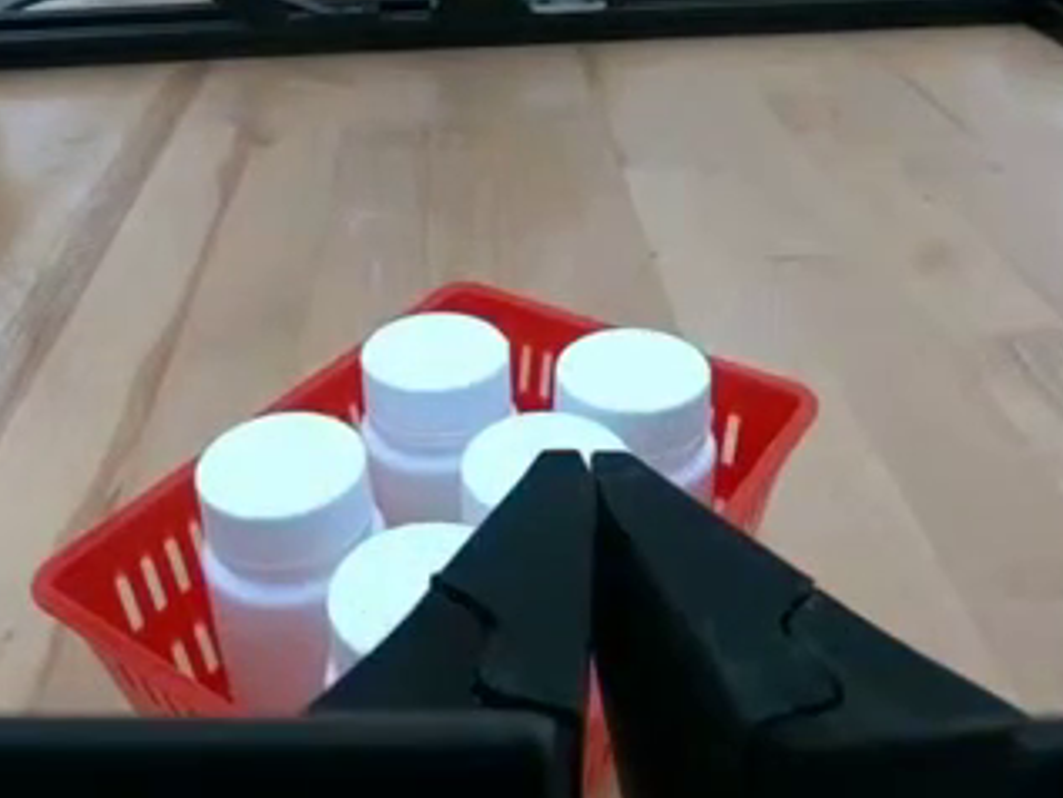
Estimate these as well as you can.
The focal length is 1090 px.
Q: Before I do anything, I need to know how wide the round white cap at 280,474 is.
[A] 3.4 cm
[B] 1.2 cm
[C] 2.0 cm
A: A
